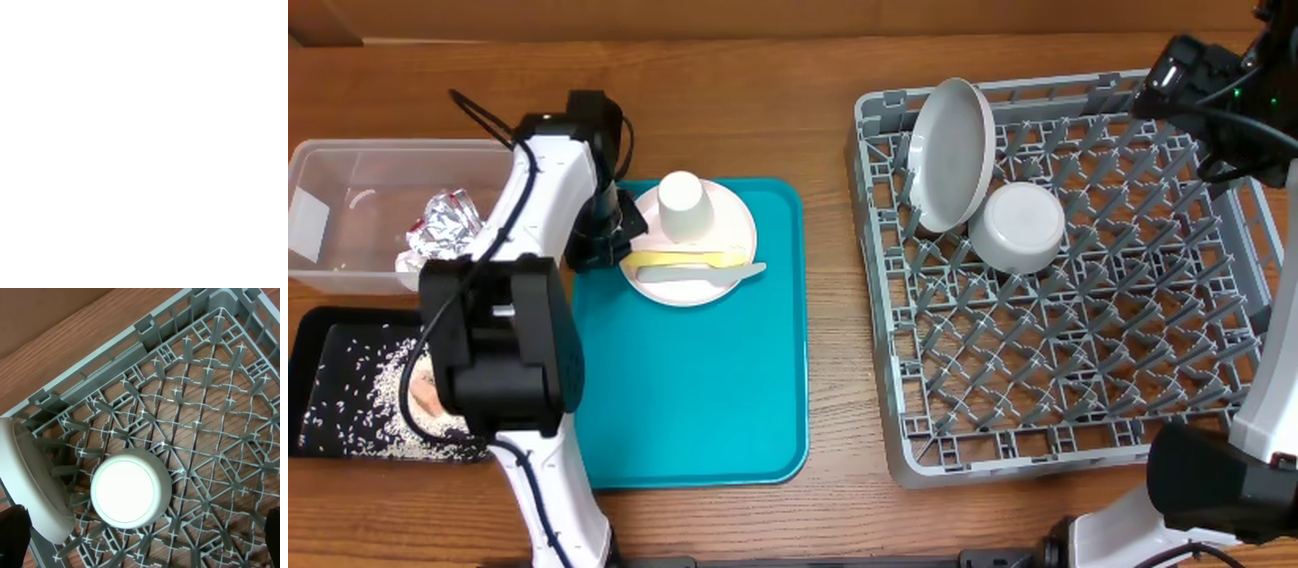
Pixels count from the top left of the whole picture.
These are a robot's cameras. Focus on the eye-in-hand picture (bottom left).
Prompt: Tell me if the bowl seen at x=127, y=492 would slide into a 23 cm opening without touching the sides. Write 1 for yes and 0 for no.
Response: 1

Prompt: please estimate depth for the grey plate seen at x=26, y=483
[centimetres]
Response: 25.8 cm

